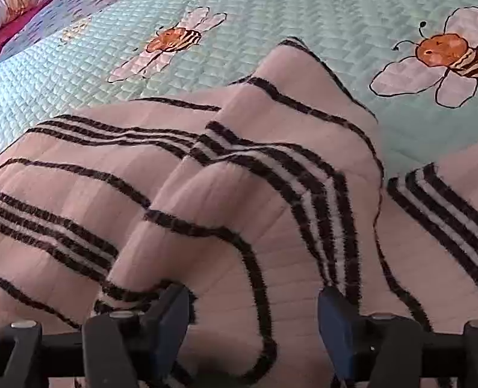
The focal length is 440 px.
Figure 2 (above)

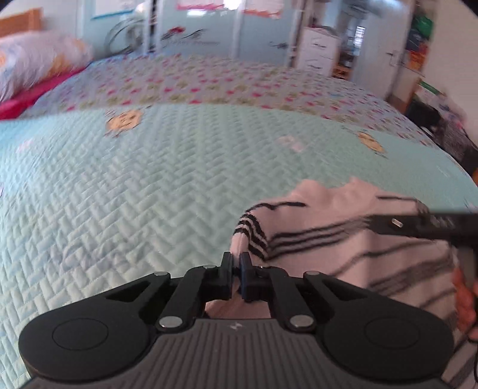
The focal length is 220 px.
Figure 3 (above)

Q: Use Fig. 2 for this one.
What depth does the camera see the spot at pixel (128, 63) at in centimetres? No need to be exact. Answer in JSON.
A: {"estimate_cm": 56}
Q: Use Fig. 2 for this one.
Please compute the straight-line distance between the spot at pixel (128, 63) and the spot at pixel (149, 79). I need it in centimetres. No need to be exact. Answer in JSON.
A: {"estimate_cm": 9}
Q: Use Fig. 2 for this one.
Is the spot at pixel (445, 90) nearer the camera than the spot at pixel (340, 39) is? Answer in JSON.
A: {"estimate": true}
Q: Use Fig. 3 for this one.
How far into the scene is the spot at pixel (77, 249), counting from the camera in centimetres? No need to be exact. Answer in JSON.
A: {"estimate_cm": 19}
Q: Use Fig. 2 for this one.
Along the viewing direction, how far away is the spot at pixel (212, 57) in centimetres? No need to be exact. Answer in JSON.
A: {"estimate_cm": 46}
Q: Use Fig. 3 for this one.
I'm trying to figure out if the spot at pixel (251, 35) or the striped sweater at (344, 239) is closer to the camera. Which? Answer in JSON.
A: {"estimate": "striped sweater at (344, 239)"}
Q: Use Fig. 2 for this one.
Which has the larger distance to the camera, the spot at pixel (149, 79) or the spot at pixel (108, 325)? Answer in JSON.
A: {"estimate": "spot at pixel (149, 79)"}
